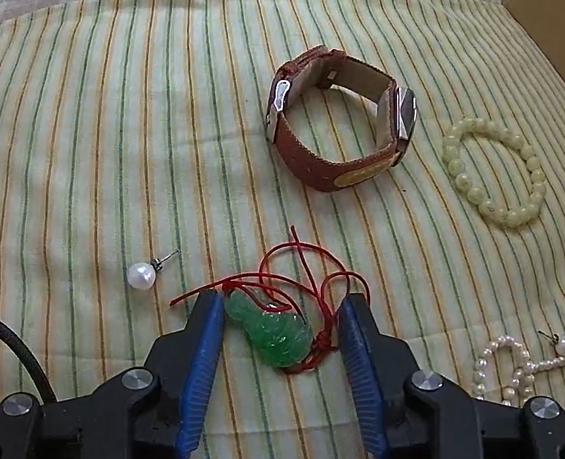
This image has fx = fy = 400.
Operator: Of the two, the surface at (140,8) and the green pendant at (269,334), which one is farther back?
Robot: surface at (140,8)
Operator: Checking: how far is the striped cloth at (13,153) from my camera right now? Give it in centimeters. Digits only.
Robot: 12.9
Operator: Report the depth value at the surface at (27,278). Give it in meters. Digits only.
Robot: 0.113
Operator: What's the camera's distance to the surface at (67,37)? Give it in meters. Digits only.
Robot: 0.159
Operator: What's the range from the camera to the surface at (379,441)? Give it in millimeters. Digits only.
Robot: 69
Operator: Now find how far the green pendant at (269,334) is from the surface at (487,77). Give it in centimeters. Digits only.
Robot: 18.7
